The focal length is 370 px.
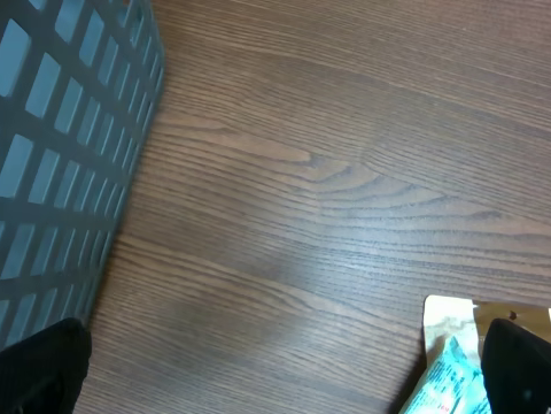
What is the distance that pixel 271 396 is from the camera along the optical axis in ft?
1.064

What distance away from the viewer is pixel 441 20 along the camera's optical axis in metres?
0.373

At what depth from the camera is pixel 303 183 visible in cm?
34.9

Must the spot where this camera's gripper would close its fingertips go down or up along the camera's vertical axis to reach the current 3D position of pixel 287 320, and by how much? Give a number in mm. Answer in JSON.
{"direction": "down", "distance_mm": 67}

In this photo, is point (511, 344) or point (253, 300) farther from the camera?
point (253, 300)

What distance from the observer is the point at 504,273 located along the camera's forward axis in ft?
1.121

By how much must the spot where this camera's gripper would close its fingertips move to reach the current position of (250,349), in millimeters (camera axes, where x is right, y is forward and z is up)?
(-22, 234, -91)

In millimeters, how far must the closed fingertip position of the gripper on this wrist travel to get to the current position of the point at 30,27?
160

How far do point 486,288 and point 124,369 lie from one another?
0.334 meters

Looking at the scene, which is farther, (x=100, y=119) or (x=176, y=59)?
(x=176, y=59)

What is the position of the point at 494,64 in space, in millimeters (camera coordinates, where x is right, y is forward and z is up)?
(219, 368, 142)

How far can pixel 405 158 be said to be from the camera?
13.93 inches

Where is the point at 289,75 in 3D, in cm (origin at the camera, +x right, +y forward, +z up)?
(1.4, 36.2, 12.8)

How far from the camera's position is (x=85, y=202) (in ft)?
0.827

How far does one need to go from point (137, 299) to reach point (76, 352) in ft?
0.853

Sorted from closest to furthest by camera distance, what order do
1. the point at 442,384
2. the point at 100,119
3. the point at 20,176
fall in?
the point at 20,176 < the point at 100,119 < the point at 442,384

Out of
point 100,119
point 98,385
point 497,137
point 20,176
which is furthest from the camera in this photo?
point 497,137

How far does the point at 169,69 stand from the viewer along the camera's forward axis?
361 mm

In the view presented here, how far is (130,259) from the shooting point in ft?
1.104

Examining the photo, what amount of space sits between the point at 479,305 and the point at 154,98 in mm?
348

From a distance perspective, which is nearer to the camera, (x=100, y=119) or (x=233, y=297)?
(x=100, y=119)

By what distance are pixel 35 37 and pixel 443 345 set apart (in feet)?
1.144

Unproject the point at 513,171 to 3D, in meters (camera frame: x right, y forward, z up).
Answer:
(0.230, 0.354, 0.034)

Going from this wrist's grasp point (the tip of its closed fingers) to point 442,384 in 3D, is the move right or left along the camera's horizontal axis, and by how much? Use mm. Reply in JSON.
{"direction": "right", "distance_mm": 135}

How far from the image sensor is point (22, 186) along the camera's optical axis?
177 millimetres

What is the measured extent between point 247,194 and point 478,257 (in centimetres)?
22.3

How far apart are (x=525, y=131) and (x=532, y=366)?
0.364 m
